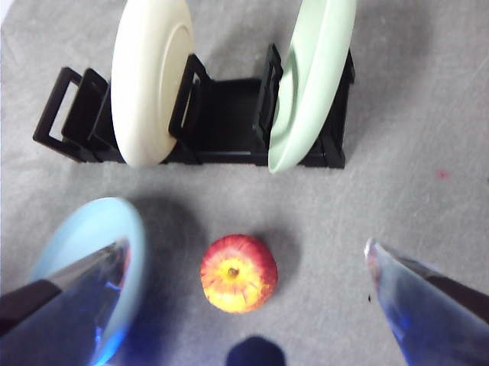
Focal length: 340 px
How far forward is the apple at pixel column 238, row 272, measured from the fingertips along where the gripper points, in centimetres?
approximately 14.2 cm
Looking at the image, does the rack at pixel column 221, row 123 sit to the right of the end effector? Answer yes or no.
no
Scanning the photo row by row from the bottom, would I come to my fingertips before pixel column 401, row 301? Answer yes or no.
no
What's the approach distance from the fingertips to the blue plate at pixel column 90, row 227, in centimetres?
approximately 28.3 cm
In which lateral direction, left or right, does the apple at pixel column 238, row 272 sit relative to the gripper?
left
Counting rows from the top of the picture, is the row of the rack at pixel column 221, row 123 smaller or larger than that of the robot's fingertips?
smaller
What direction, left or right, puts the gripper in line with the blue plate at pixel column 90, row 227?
left
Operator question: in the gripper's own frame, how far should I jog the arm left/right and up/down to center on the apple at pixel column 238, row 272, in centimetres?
left by 1.0 cm, down by 11.4 cm
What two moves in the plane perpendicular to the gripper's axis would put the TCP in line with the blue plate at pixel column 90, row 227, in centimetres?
left by 20.7 cm, down by 14.6 cm
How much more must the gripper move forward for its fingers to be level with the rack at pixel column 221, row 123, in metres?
approximately 0.324 m
